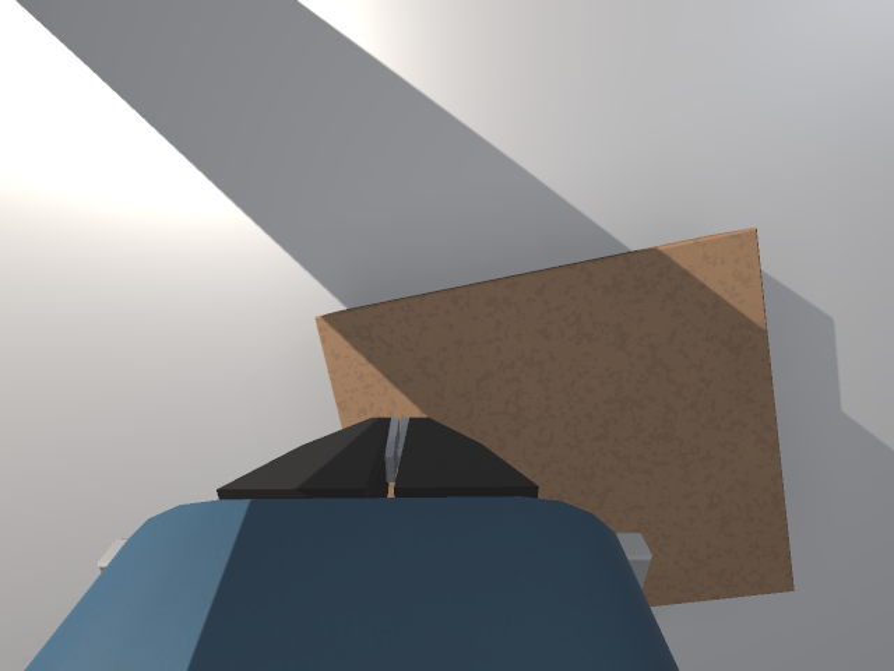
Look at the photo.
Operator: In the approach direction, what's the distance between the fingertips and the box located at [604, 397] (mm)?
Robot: 17 millimeters.
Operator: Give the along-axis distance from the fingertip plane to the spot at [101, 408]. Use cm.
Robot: 6 centimeters.
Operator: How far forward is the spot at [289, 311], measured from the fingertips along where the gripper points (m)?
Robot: 0.06 meters.
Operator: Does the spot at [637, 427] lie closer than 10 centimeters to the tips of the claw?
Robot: Yes.
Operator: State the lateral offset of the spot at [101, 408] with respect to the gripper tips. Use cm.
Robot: 14 centimeters to the left.
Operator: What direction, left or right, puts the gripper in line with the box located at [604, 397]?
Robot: Right.
